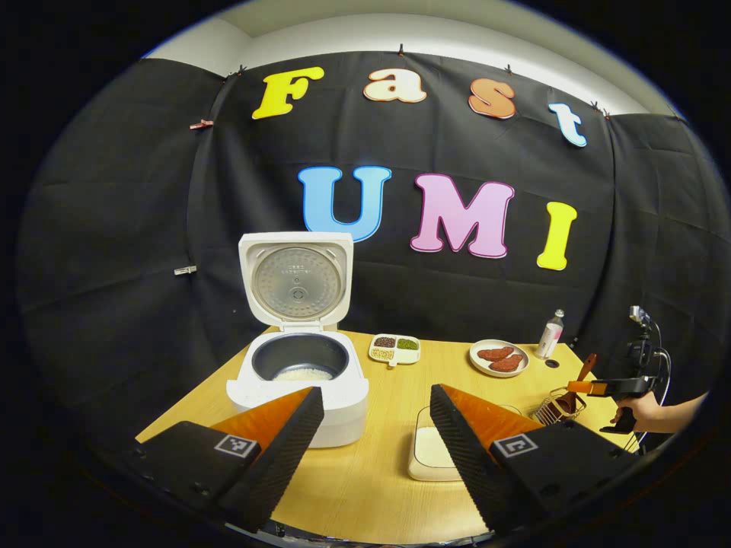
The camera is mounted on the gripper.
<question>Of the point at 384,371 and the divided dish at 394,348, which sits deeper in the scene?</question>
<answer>The divided dish at 394,348 is farther.</answer>
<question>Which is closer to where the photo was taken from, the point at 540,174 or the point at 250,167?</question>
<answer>That would be the point at 540,174.</answer>
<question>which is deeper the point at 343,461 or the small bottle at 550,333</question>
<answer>The farther one is the small bottle at 550,333.</answer>
